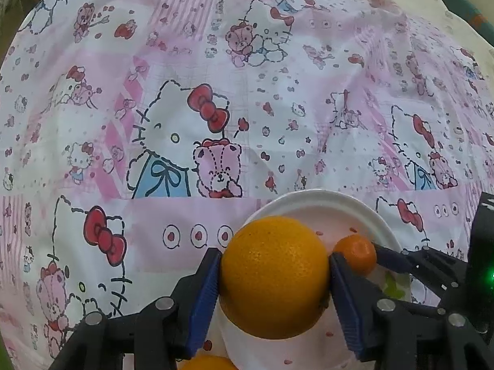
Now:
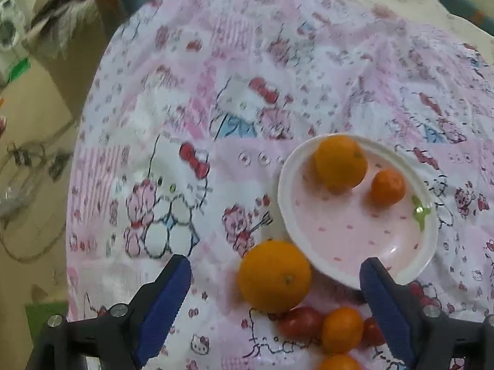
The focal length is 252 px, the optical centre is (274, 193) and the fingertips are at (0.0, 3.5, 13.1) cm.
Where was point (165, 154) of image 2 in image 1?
[67, 232]
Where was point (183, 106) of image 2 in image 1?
[91, 142]
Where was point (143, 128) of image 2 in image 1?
[43, 177]
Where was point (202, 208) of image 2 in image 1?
[121, 311]
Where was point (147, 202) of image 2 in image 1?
[58, 301]
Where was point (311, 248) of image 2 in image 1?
[257, 360]
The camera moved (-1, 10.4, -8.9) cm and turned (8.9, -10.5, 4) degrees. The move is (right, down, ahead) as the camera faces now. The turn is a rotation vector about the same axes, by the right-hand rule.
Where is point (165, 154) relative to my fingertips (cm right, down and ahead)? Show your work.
Same point in image 1: (67, 232)
Lens distortion: too large to triangulate
Estimated depth ≈ 24.7 cm
Right of the camera ≈ -11.6 cm
Down from the camera ≈ -4.1 cm
From the fingertips = (right, down, depth) - fingertips = (-11.6, -4.1, 24.7) - (0.0, 3.5, 13.1) = (-11.6, -7.6, 11.6) cm
Would the fingertips close on that exact spot? no
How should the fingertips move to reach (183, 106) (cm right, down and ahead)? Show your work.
Same point in image 1: (91, 142)
Lens distortion: large, but it mostly cancels out here
Corrected for the turn = (91, 142) rotated by (-8.9, 10.5, -4) degrees = (154, 195)
Parallax in y = 195 - 106 = 89 px
Pixels from centre = 195 - 193 = 2 px
Depth = (focal length · move down - pixels from centre · move ahead) / parallax = (252 · 10.4 - 2 · (-8.9)) / 89 = (2620.8 - (-17.8)) / 89 = 2638.6 / 89 = 29.6 cm
Right of the camera ≈ -11.8 cm
Down from the camera ≈ -11.2 cm
From the fingertips = (right, down, depth) - fingertips = (-11.8, -11.2, 29.6) - (0.0, 3.5, 13.1) = (-11.8, -14.7, 16.5) cm
Would the fingertips close on that exact spot? no
